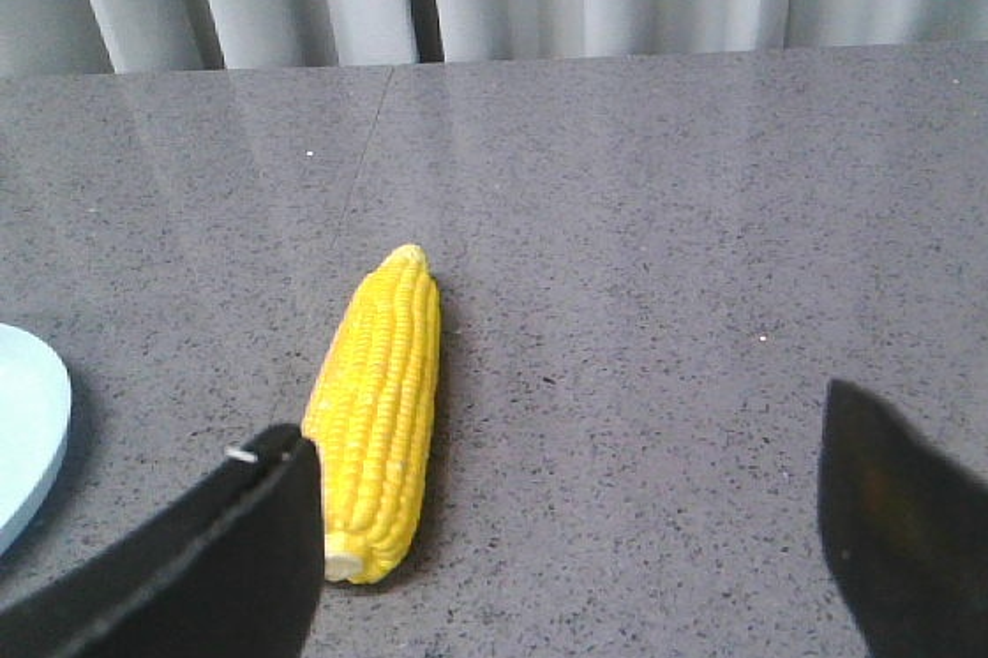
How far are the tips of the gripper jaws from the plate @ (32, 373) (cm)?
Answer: 37.0
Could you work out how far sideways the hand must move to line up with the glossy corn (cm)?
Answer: 7.6 left
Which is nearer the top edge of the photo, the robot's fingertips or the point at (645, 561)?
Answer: the robot's fingertips
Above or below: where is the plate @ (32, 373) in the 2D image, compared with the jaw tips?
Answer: above
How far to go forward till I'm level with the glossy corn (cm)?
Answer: 18.8
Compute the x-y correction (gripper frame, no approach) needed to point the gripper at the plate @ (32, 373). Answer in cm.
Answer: 24.3 left and 12.3 down
